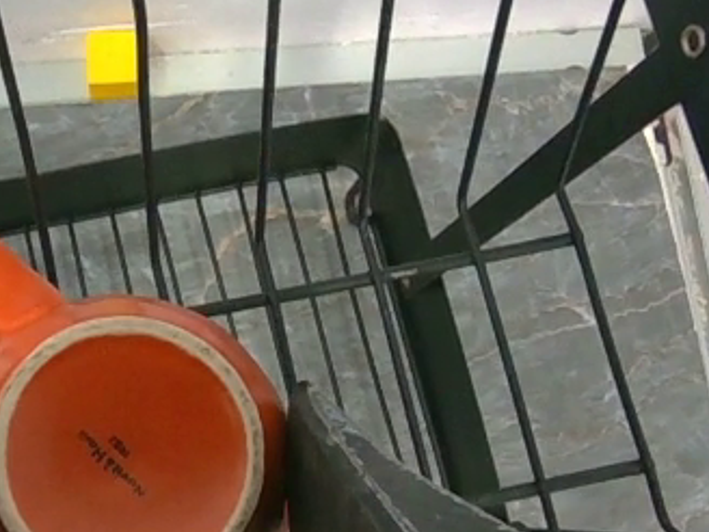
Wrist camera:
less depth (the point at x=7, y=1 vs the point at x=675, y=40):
the point at x=675, y=40
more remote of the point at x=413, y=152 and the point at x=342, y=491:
the point at x=413, y=152
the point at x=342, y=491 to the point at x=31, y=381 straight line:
45mm
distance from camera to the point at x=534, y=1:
448mm
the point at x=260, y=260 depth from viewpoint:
373mm
